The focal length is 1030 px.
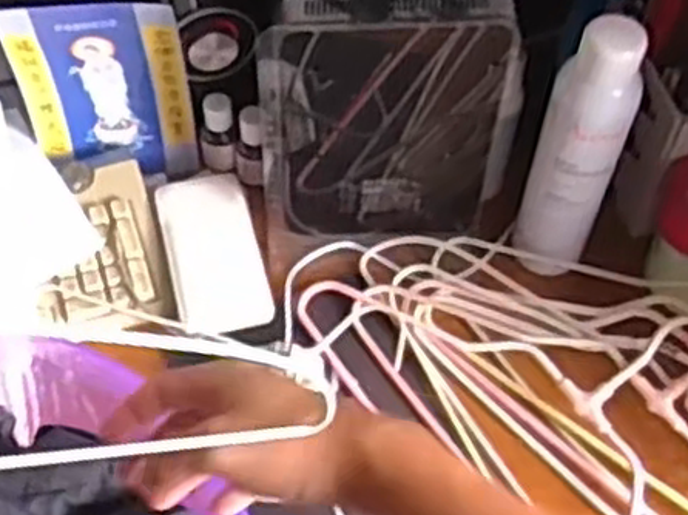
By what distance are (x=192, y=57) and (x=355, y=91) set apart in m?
0.223

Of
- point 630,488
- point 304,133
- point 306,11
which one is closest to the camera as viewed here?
point 306,11

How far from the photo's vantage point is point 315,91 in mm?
985

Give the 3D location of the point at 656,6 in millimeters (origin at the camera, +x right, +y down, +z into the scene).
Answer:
(223, -181, 771)

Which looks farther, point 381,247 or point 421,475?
point 381,247

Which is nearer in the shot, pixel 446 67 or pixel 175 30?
pixel 175 30

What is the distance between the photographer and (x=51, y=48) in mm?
792

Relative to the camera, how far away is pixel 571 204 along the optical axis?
795mm

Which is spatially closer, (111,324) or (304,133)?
(111,324)

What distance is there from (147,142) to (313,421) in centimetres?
50.5

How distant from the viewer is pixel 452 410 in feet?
2.657

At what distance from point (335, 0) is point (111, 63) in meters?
0.231

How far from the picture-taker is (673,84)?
2.573 feet

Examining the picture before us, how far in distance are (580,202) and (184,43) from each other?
32.8 centimetres

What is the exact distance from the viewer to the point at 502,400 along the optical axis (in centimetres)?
80.2

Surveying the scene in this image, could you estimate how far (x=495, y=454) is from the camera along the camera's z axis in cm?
79.1

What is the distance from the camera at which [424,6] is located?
679 millimetres

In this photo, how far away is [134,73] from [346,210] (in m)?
0.205

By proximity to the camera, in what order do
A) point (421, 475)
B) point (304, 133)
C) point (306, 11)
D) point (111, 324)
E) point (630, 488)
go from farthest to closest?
1. point (304, 133)
2. point (111, 324)
3. point (630, 488)
4. point (306, 11)
5. point (421, 475)

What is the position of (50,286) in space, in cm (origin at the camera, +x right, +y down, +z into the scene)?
(-23.8, 2.4, 81.6)

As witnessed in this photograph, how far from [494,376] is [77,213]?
0.360 metres

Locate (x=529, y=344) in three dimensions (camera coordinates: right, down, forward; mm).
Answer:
(136, 64, 792)

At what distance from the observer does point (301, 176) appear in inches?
35.52
